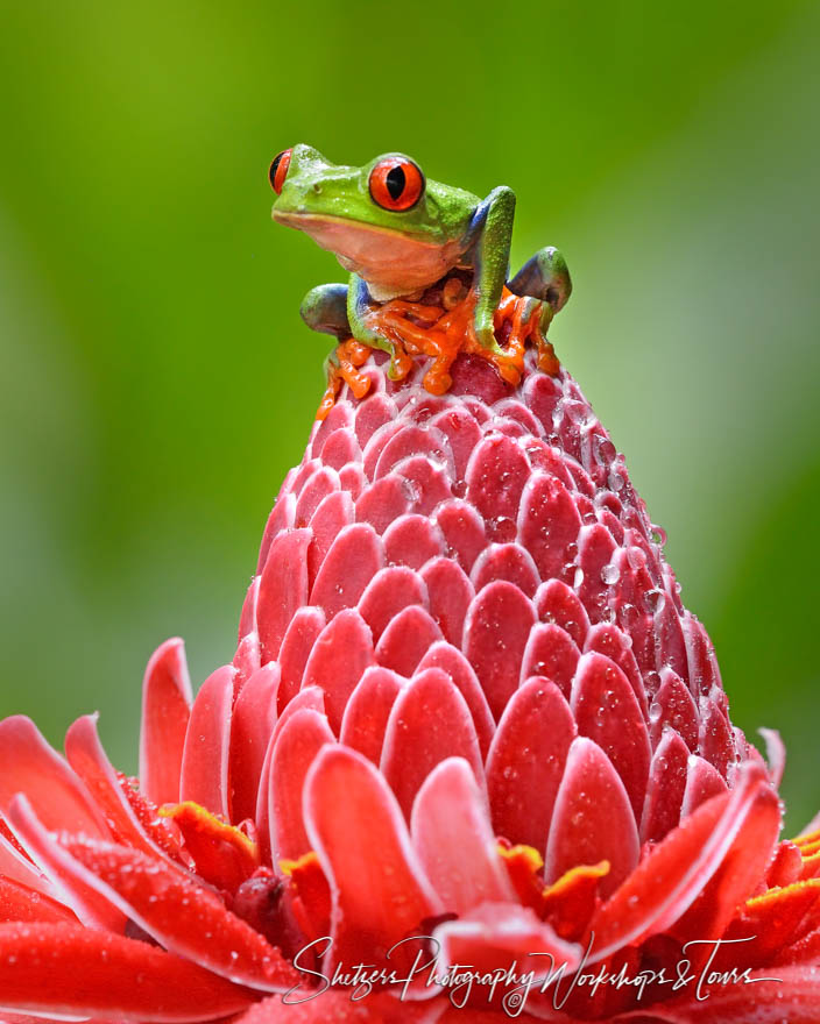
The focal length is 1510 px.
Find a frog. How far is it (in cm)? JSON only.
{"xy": [405, 243], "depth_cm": 21.7}
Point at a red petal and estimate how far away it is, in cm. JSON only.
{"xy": [181, 912], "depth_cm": 18.5}
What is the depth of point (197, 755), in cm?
21.9
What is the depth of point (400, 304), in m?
0.229
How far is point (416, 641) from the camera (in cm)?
20.5
